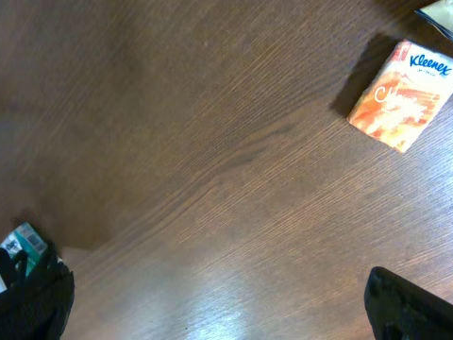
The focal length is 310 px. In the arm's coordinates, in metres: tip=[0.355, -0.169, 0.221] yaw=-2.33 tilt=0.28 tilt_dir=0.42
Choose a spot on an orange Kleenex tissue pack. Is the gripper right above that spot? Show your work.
Orange Kleenex tissue pack: pixel (419, 79)
Spot straight below the gripper: (279, 134)
Error right in the image ~ 0.105 m
Error up in the image ~ 0.056 m
Image right, in the arm's axes = (cos(yaw), sin(yaw)) = (cos(-2.33), sin(-2.33)) = (-0.688, -0.725)
Image up, in the arm's axes = (-sin(yaw), cos(yaw)) = (0.725, -0.688)
Move = error right * image right + error up * image up = 0.105 * (-0.688, -0.725) + 0.056 * (0.725, -0.688) = (-0.032, -0.115) m
Goal = tip + move = (0.355, -0.169) + (-0.032, -0.115) = (0.323, -0.284) m
Distance to move = sqrt((-0.032)**2 + (-0.115)**2) = 0.119 m
Lined up (within 0.02 m)? 0.119 >= 0.02, so no
